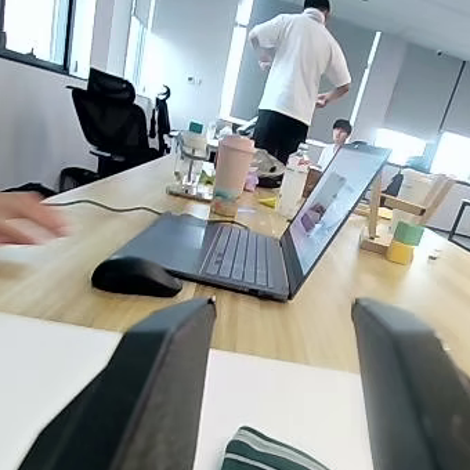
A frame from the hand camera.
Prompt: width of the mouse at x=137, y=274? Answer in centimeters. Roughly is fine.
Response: 4

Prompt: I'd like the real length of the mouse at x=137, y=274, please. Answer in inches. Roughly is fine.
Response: 4

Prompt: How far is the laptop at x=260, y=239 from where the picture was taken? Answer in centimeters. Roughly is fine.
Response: 75

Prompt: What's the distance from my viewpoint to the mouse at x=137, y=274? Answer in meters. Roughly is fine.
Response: 0.44

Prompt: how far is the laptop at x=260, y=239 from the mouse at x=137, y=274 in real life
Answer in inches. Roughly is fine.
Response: 13

